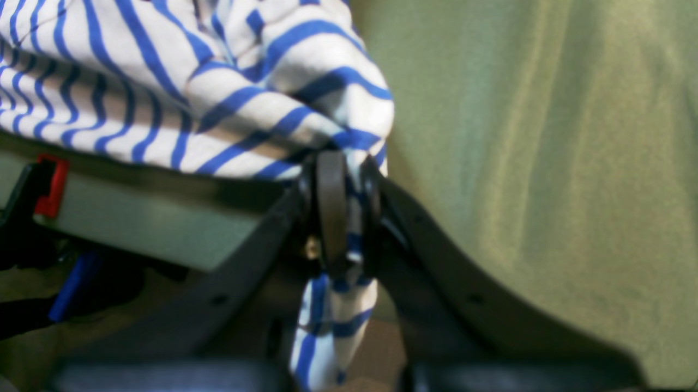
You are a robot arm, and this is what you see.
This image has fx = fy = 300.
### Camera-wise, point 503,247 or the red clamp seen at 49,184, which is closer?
Point 503,247 is closer to the camera.

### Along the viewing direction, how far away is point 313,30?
Point 313,30 sits about 11.4 centimetres away.

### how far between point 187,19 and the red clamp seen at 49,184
Straight line: 12.0 centimetres.

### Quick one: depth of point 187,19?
Approximately 13.1 centimetres.

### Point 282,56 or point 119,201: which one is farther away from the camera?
The more distant is point 119,201.

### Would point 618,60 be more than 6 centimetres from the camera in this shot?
Yes

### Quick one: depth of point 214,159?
13.1 centimetres.

